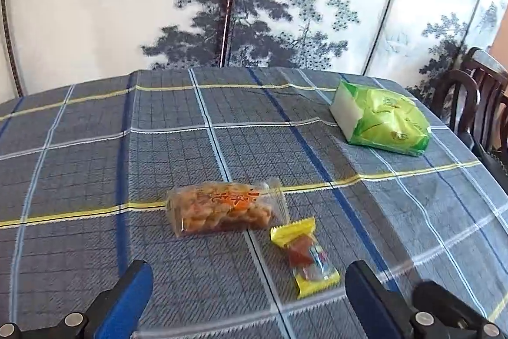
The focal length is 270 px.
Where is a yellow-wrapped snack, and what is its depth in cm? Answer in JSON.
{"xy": [315, 272], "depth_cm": 18.7}
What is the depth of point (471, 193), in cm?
31.8
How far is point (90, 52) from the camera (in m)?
0.441
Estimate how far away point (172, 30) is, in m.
0.475
